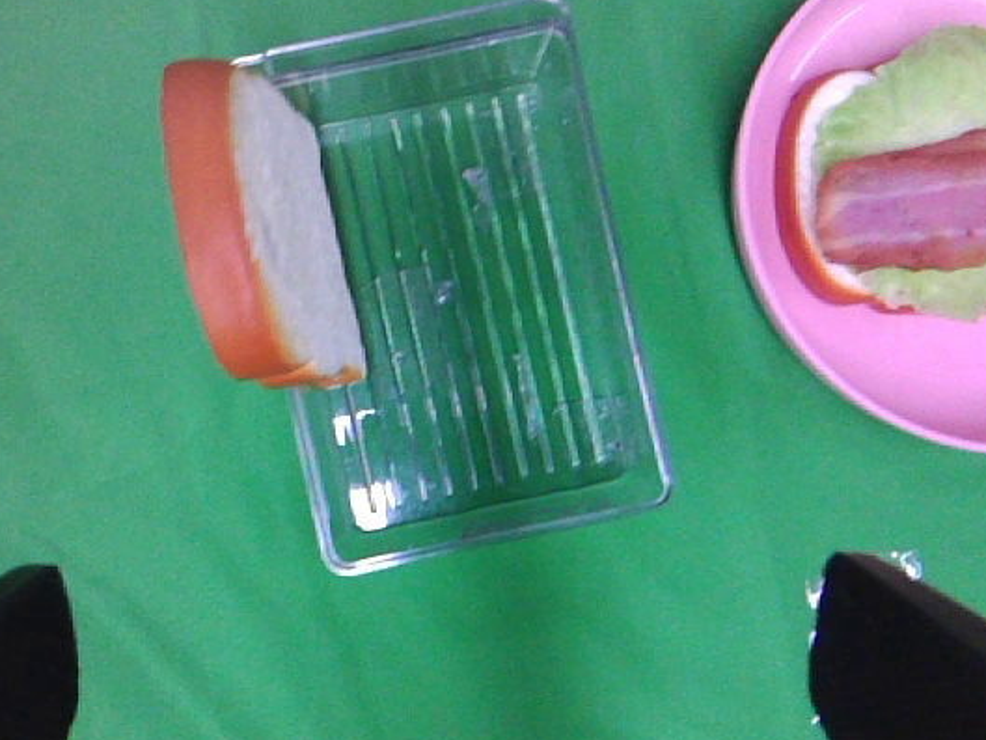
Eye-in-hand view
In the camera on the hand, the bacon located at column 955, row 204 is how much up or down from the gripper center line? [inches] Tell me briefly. Roughly 0.4 inches up.
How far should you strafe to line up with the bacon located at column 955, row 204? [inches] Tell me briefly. From here, 7.9 inches to the right.
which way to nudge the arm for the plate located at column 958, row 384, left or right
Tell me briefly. Right, I think.
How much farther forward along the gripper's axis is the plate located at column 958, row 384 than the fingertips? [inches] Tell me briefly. 9.9 inches in the pointing direction.
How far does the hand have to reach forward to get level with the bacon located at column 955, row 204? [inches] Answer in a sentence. I'd say 10.0 inches.
